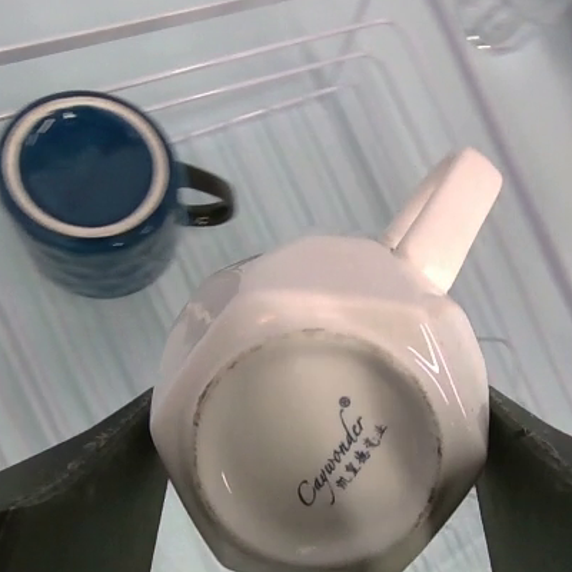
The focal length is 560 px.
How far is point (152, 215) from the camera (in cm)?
26.2
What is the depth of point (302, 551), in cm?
10.6
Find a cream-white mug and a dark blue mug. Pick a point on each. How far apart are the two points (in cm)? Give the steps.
Cream-white mug: pixel (319, 419), depth ≈ 10.2 cm
Dark blue mug: pixel (90, 176), depth ≈ 25.8 cm
Difference in the image plane ≈ 14.0 cm
Depth difference = 25.8 − 10.2 = 15.6 cm
Straight-line distance = √(difference in the image plane² + depth difference²) = √(14.0² + 15.6²) = 21.0 cm
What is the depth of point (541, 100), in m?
0.489
